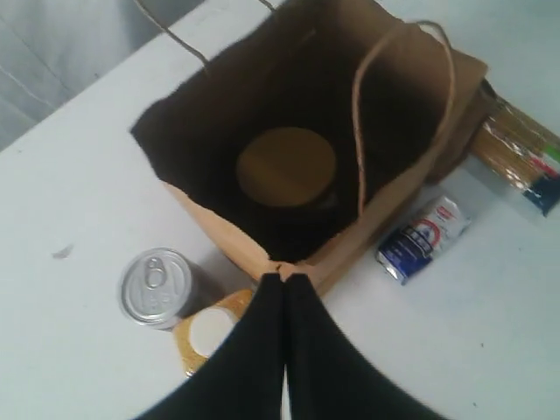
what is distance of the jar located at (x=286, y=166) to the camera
39.4 cm
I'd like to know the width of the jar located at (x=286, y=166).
9.3 cm
